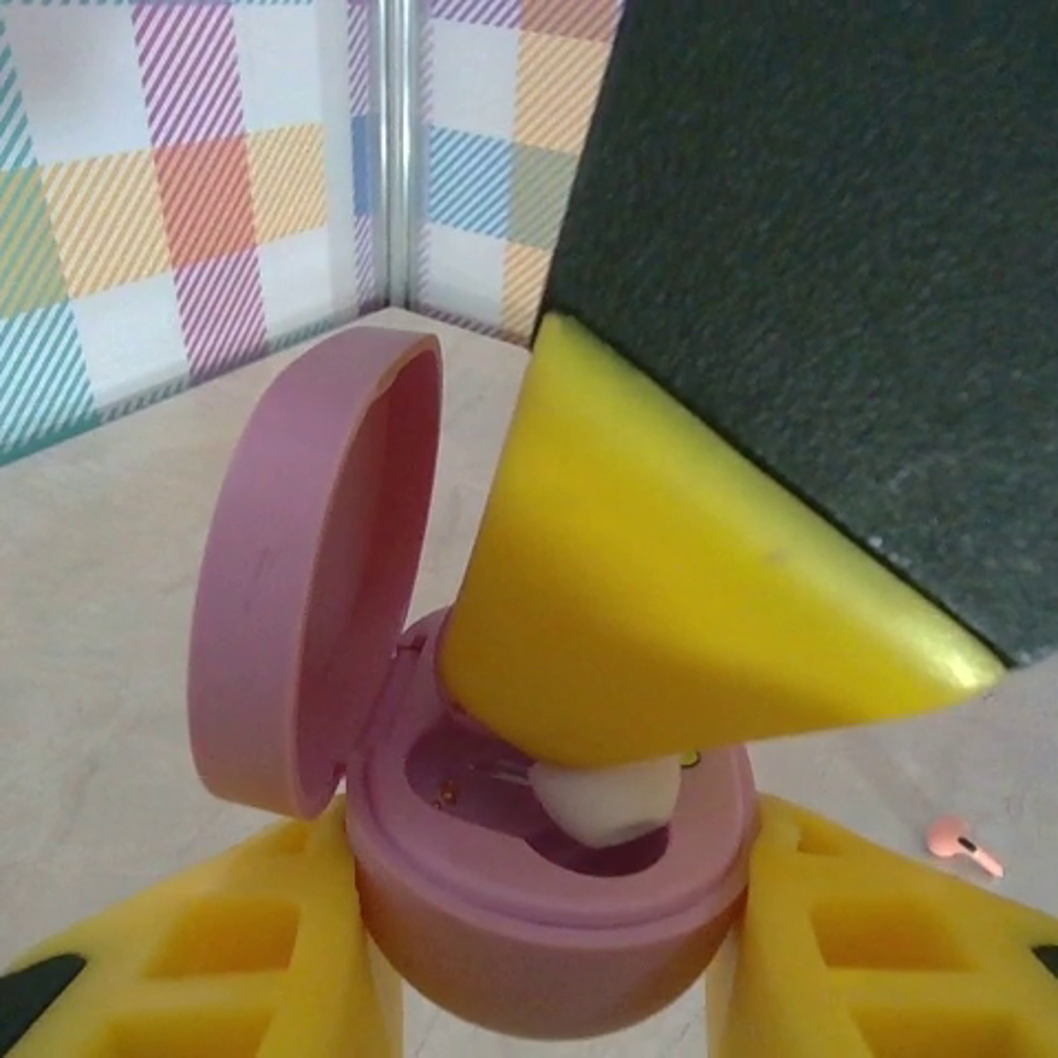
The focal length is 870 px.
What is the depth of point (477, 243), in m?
0.838
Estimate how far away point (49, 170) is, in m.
0.553
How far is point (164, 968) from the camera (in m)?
0.062
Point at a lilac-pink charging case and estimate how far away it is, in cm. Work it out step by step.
Location: (538, 935)
Endpoints: (236, 449), (656, 1011)
Span in the image = √((656 - 236)² + (1011 - 449)²) = 702 px
Actual span ≈ 5.6 cm
Distance from the camera = focal length · actual span / span in the image = 870 · 5.6 / 702 = 6.9 cm
